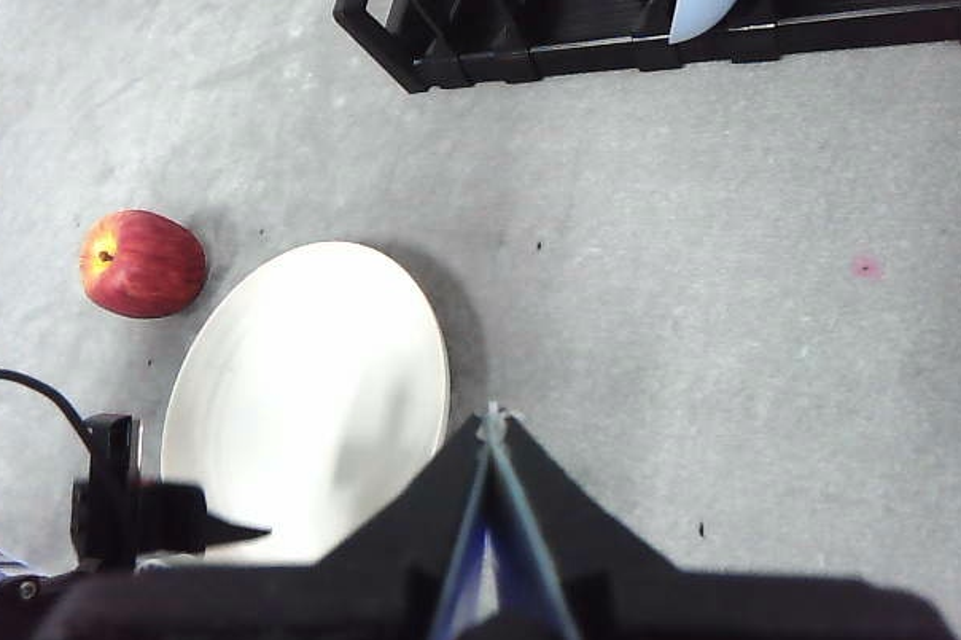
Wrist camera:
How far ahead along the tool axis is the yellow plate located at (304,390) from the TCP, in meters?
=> 0.267 m
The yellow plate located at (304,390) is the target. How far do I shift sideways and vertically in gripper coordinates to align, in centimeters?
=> left: 11.7 cm / down: 14.1 cm
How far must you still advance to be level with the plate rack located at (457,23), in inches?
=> 13.9 in
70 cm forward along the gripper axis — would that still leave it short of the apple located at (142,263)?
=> no
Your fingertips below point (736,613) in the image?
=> no
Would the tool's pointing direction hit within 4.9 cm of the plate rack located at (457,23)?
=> no
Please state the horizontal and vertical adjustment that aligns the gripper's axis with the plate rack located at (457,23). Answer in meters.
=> left: 0.025 m / up: 0.066 m
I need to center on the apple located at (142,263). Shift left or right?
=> left
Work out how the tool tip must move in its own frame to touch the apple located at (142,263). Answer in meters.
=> left: 0.228 m / down: 0.078 m / forward: 0.322 m
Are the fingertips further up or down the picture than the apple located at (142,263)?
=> down
